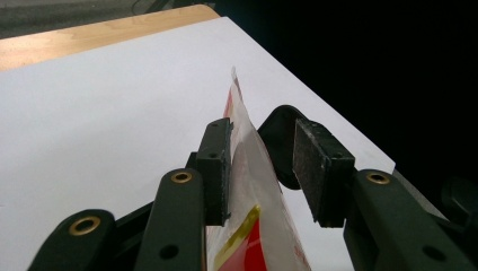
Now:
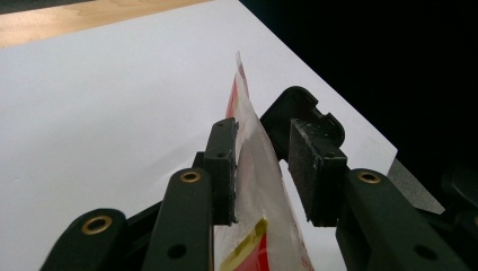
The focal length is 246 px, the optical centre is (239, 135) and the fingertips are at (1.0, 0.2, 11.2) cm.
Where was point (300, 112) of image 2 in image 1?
[289, 130]
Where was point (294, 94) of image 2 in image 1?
[284, 112]
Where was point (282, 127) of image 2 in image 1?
[273, 144]
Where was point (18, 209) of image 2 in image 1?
out of view
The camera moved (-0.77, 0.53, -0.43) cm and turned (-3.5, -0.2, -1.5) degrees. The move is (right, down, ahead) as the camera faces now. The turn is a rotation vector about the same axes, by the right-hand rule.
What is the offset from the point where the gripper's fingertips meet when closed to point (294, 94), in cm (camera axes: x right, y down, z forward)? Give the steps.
Same point in image 1: (284, 112)
Lens distortion: small
With the camera's turn undone = (284, 112) rotated by (3.5, 0.2, 1.5) degrees = (286, 98)
Disparity in x = 286 - 294 = -8 px, too small to triangulate
Depth ≈ 22.8 cm
Right of the camera = (x - centre x) · depth / focal length = (294 - 239) · 22.8 / 246 = 5.1 cm
Down from the camera = (y - centre y) · depth / focal length = (94 - 135) · 22.8 / 246 = -3.8 cm
Offset = (right, down, depth) - fingertips = (5.1, -3.8, 22.8) - (1.0, 0.2, 11.2) = (4.1, -4.0, 11.6) cm
Between the fingers? no
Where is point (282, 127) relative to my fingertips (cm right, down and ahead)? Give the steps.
Same point in image 1: (273, 144)
Lens distortion: small
With the camera's turn undone = (273, 144) rotated by (3.5, 0.2, 1.5) degrees = (274, 130)
Disparity in x = 274 - 282 = -8 px, too small to triangulate
Depth ≈ 24.7 cm
Right of the camera = (x - centre x) · depth / focal length = (282 - 239) · 24.7 / 246 = 4.3 cm
Down from the camera = (y - centre y) · depth / focal length = (127 - 135) · 24.7 / 246 = -0.8 cm
Offset = (right, down, depth) - fingertips = (4.3, -0.8, 24.7) - (1.0, 0.2, 11.2) = (3.3, -1.0, 13.5) cm
Between the fingers? no
